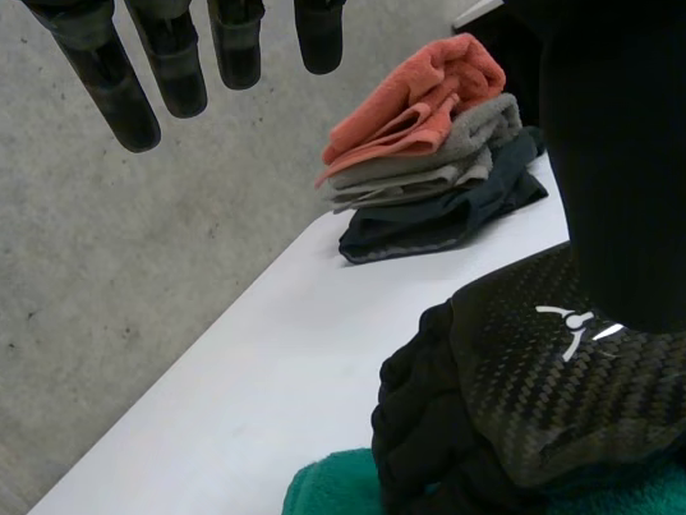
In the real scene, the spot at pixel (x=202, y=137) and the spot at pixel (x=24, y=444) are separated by 19 inches, point to point.
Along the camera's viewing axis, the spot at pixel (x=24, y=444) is 22 inches out.
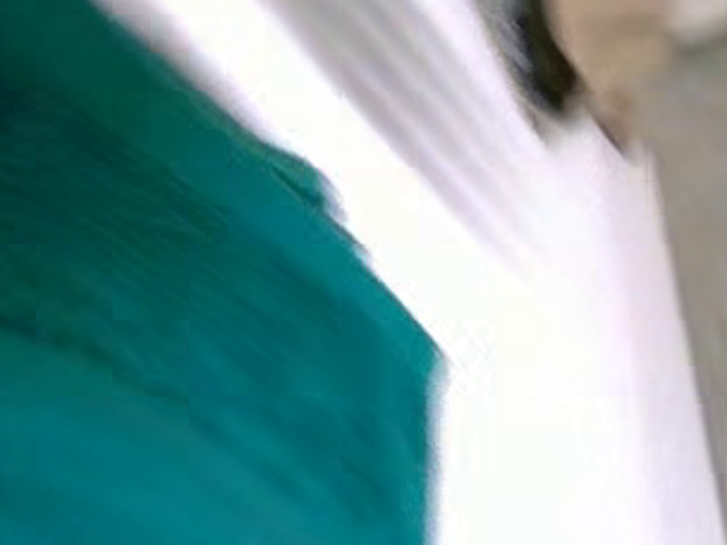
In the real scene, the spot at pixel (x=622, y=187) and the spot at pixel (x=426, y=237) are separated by 14 inches, point to point.
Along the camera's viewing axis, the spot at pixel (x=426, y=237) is 14 inches out.
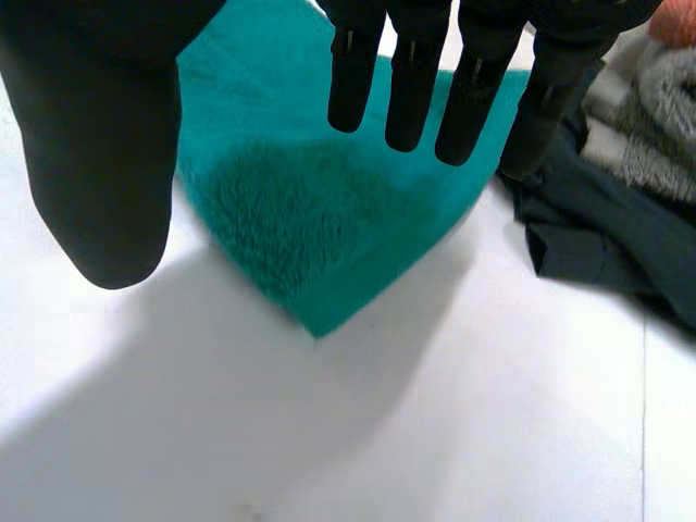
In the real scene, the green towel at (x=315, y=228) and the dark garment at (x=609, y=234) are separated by 6 inches, point to point.
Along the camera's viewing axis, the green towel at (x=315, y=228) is 7 inches out.
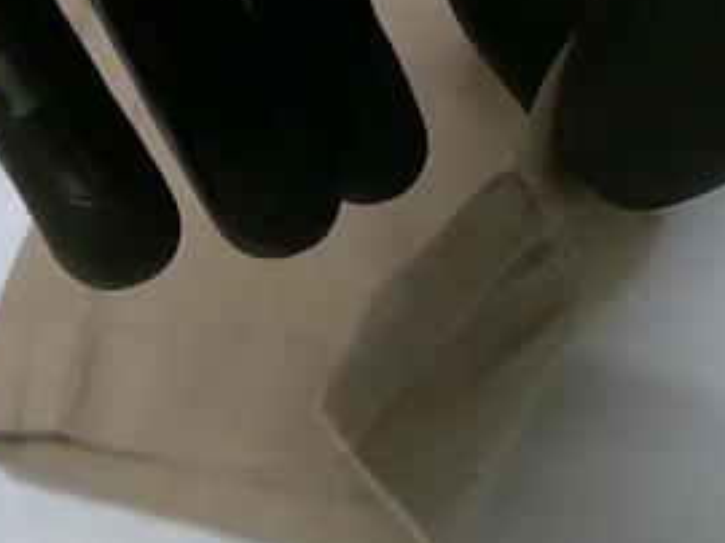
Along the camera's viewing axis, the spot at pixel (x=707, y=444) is 9 inches out.
